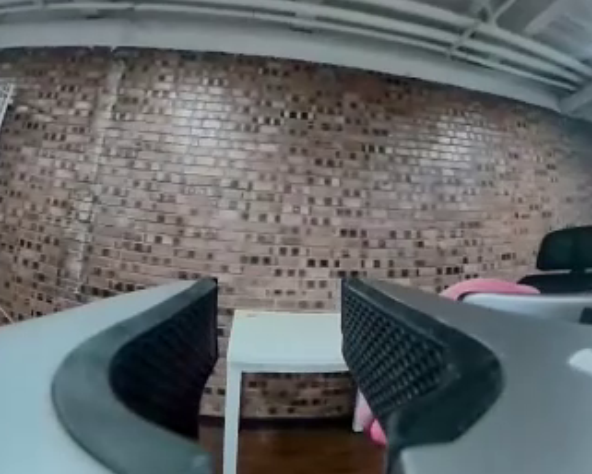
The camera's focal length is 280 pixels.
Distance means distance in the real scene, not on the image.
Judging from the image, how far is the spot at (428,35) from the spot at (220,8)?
~1.36m
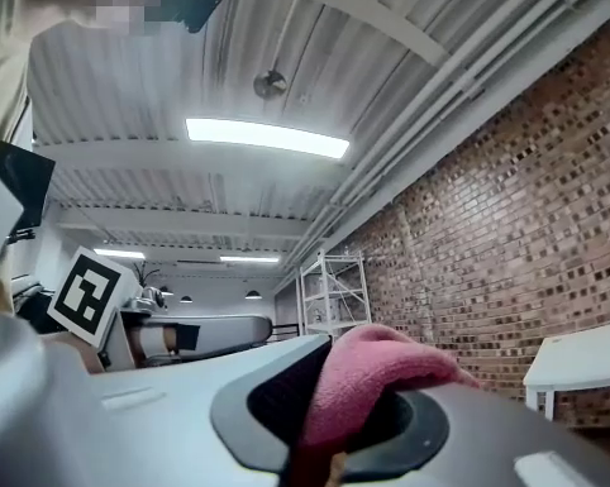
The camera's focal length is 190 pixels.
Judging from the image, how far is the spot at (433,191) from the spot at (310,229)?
~1.93m
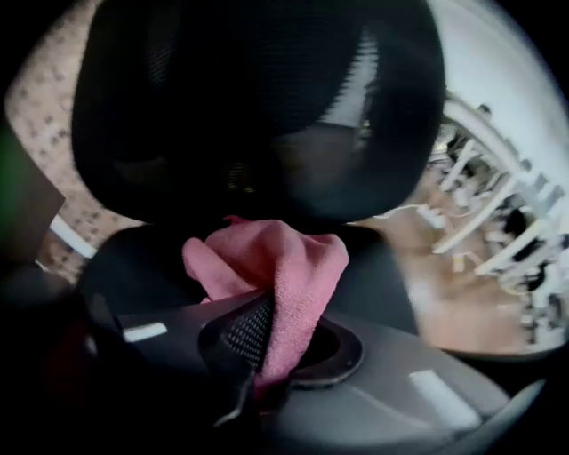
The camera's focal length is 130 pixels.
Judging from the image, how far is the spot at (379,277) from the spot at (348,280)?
~0.03m
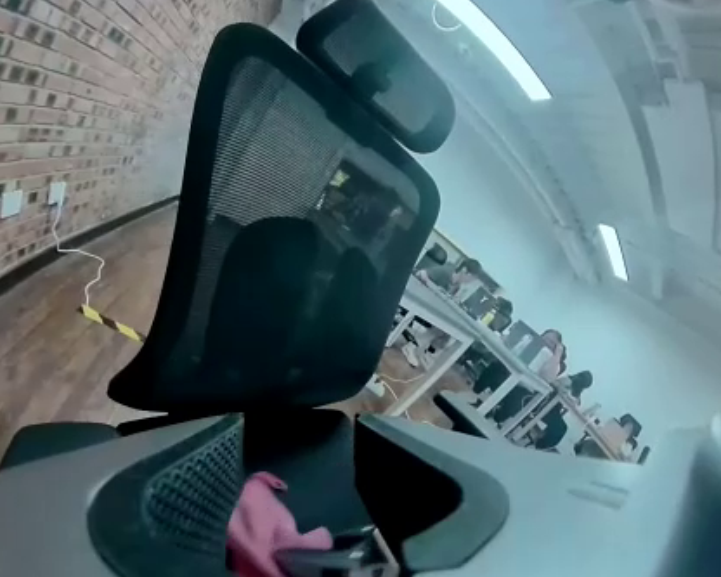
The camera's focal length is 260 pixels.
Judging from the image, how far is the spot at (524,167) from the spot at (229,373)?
~3.41m
